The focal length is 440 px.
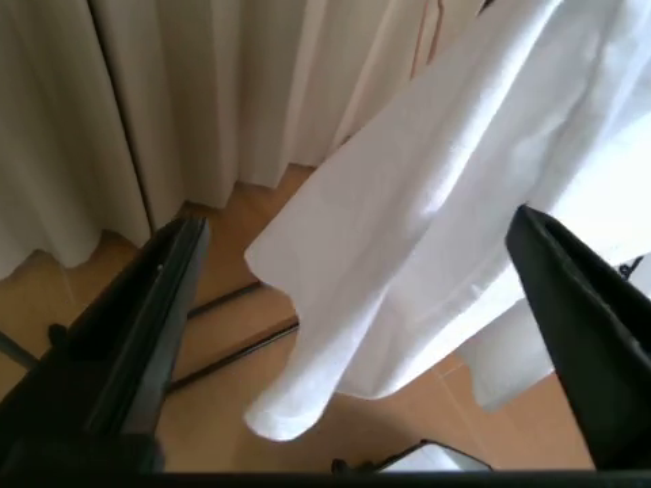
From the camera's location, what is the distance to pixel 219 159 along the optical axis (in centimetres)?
115.4

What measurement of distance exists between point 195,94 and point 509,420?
1228mm

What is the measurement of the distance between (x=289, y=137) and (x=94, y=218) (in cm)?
57.8

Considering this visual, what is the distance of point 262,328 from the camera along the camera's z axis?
1.25m

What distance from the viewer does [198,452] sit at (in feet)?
3.54

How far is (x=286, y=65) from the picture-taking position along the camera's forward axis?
3.278 ft

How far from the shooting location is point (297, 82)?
1073mm

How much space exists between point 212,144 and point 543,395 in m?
1.22

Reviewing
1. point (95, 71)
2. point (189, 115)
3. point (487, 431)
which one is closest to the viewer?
point (95, 71)

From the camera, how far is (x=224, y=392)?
1.16 meters

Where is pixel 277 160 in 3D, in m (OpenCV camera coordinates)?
(-0.143, -0.247, 1.305)

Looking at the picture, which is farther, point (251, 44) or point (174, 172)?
point (174, 172)

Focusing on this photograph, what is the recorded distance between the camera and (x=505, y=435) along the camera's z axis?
1.27 meters

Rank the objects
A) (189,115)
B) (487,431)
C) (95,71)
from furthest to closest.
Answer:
(487,431), (189,115), (95,71)

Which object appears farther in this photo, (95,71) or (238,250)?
(238,250)

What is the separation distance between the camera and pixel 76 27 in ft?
2.33

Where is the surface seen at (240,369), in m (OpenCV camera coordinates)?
(-0.230, 0.340, 1.195)

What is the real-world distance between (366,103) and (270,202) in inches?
17.30

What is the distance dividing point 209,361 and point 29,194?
1.919 feet

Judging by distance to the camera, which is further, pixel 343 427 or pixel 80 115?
pixel 343 427

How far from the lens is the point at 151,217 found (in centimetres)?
122.1

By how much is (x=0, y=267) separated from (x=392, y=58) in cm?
116.7

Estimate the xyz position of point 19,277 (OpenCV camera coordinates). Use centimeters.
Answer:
(-83.4, 9.1, 119.3)
